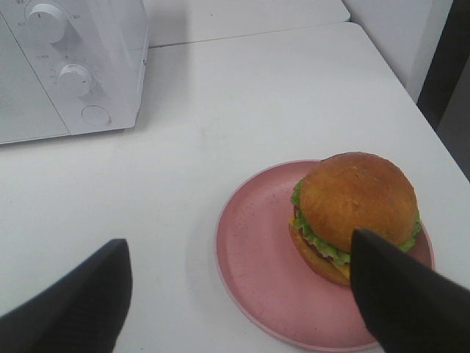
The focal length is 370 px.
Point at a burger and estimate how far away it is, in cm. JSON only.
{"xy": [355, 215], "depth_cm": 31.1}
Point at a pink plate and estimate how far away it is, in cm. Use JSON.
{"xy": [258, 265], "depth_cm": 37.8}
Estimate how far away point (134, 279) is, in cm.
38.7
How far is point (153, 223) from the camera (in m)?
0.433
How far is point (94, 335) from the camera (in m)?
0.088
